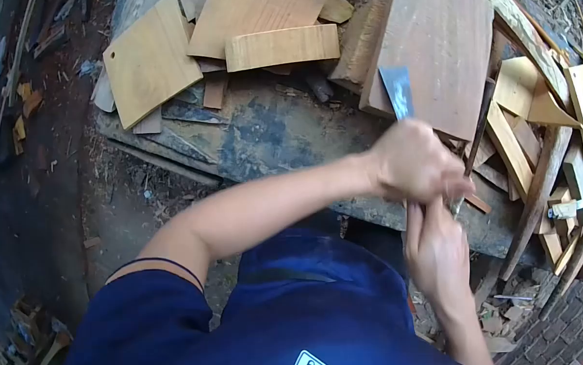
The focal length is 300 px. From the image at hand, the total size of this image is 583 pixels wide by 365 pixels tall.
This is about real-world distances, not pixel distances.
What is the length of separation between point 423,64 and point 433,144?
128 mm

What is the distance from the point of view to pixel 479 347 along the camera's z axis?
9.93 inches

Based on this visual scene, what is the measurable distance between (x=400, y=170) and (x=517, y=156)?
0.44m

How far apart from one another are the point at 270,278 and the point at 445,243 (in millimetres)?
217

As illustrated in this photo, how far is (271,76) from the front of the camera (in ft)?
1.84

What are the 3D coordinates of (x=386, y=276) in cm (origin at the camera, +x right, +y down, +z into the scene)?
(12.3, 12.7, 37.1)

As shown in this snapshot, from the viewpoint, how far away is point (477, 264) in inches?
50.91

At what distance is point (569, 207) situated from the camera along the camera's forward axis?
455 millimetres

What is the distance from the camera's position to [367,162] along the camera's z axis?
0.32 m

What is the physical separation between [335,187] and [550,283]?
213.4cm

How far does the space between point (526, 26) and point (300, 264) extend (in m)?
0.55

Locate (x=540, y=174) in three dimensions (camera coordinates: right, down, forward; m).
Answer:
(0.557, -0.026, 0.503)

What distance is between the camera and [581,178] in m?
0.47

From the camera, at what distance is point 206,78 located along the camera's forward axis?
537 millimetres

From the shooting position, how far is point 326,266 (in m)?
0.37

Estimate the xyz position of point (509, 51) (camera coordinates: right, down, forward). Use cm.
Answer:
(48.5, -32.0, 50.9)

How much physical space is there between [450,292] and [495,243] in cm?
53.6

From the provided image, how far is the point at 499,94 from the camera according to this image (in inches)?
19.62
